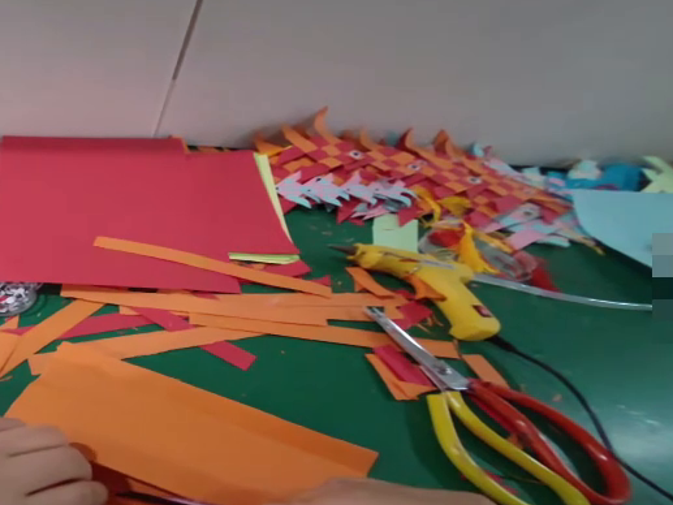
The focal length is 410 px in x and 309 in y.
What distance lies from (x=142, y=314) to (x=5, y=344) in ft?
0.351

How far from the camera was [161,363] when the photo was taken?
257 mm

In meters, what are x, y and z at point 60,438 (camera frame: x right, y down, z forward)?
(-0.105, 0.109, 0.143)

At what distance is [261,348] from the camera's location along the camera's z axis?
0.316 m

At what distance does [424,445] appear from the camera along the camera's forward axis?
31.5 centimetres

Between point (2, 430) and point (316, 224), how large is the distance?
410 mm

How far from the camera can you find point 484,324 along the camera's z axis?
426mm

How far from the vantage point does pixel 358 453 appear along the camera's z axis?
0.270 metres

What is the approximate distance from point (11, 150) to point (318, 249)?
35.0cm

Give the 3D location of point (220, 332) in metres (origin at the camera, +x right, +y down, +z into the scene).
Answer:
(-0.070, 0.074, 0.307)

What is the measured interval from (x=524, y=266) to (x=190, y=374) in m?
0.400

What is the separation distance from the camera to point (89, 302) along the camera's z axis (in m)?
0.267

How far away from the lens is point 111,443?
7.11 inches

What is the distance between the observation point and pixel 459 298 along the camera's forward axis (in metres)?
0.444

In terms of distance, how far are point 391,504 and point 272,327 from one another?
7.19 inches

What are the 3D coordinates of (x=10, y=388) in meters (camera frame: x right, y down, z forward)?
(-0.173, 0.105, 0.185)

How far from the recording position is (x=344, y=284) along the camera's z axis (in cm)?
42.3

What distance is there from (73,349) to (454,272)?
13.60 inches
